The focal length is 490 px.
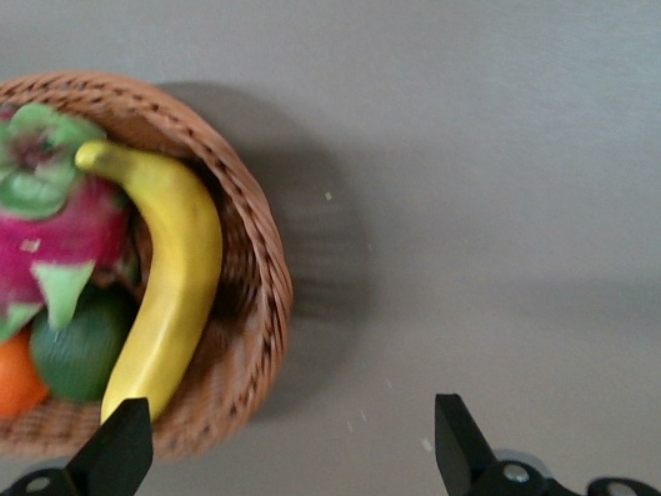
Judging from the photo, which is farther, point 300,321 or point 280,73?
point 300,321

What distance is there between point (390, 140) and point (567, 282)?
0.138 meters

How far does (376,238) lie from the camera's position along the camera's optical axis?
314 millimetres

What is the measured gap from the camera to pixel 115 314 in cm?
31.2

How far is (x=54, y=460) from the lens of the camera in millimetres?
404

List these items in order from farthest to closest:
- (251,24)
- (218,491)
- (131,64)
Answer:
(218,491)
(131,64)
(251,24)

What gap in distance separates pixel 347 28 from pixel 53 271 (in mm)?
217

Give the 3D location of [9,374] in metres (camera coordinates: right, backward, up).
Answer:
(-0.210, -0.314, -0.082)

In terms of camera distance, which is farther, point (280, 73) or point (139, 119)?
point (280, 73)

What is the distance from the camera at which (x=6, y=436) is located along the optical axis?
340mm

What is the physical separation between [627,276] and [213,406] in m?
0.261

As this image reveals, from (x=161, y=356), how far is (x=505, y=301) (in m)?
0.217

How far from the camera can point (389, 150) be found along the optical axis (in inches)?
11.79

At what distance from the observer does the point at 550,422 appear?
1.039 feet

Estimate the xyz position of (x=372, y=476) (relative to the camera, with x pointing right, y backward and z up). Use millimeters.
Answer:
(31, -356, -166)

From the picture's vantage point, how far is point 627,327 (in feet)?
0.958

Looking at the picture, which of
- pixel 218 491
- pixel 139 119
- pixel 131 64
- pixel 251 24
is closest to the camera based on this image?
pixel 139 119

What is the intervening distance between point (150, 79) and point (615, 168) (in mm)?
297

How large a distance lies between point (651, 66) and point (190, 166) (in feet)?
0.861

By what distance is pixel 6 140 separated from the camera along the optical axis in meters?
0.230

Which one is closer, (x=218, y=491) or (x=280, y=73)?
(x=280, y=73)

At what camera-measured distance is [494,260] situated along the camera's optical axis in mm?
301

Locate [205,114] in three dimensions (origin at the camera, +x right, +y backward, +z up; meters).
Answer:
(-0.084, -0.320, 0.090)
